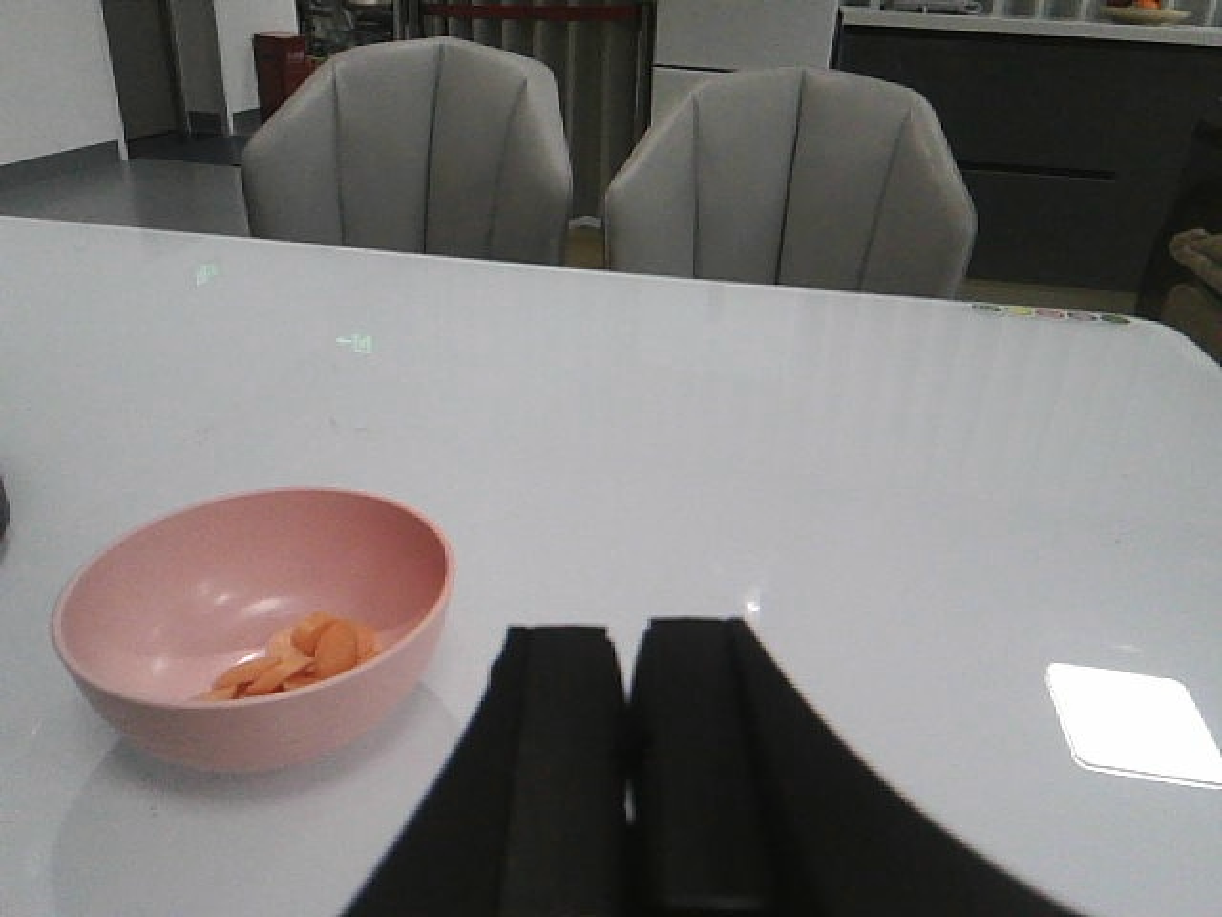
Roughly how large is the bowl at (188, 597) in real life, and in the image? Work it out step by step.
Actual span ≈ 12.6 cm
Edges: (52, 630), (440, 630)
Apparent span = 440 - 52 = 388 px
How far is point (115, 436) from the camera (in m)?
0.56
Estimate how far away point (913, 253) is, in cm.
120.3
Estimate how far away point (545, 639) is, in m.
0.11
